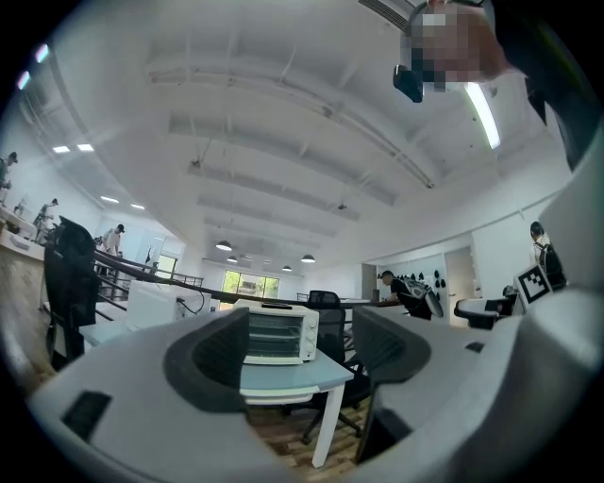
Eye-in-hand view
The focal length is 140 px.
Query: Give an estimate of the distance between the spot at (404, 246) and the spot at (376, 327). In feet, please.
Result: 13.1 ft
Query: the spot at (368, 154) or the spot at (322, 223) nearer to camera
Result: the spot at (368, 154)
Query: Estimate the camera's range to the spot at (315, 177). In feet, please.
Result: 10.7 ft
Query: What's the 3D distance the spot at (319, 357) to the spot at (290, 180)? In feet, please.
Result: 11.7 ft
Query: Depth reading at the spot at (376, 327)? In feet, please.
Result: 0.2 ft
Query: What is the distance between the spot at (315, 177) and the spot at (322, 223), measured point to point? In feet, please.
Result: 6.6 ft
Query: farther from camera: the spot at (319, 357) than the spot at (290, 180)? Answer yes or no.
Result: no
